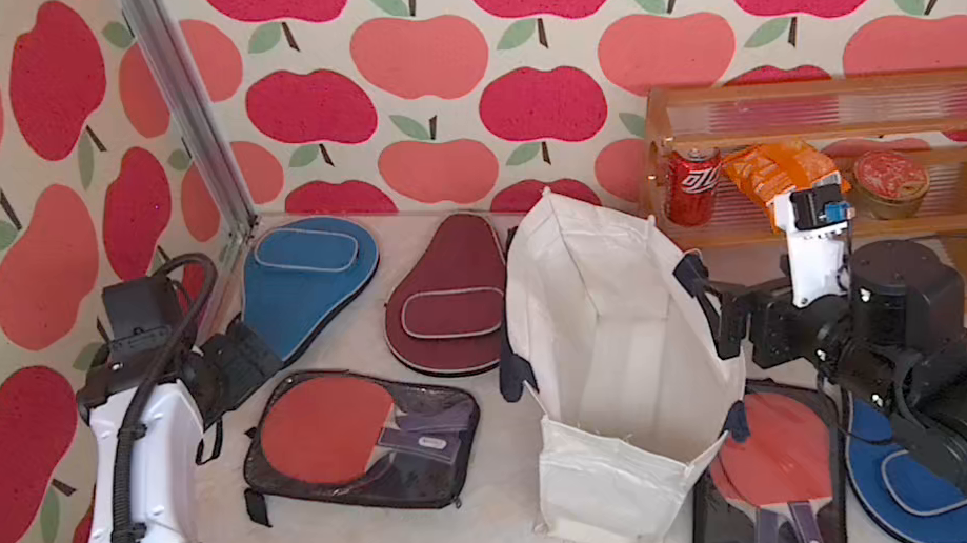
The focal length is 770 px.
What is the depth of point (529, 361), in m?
0.79
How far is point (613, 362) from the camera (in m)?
1.04
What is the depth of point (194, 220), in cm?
110.9
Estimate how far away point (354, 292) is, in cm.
110.2
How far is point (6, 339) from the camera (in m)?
0.75
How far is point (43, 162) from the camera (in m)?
0.80
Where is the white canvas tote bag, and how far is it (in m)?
(601, 343), 1.063 m
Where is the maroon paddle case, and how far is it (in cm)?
(449, 297), 106.7 cm
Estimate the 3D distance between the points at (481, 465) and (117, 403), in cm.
49.4
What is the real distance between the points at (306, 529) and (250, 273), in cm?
39.3
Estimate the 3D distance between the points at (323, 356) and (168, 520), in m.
0.61
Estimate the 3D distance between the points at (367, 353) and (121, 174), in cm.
37.5
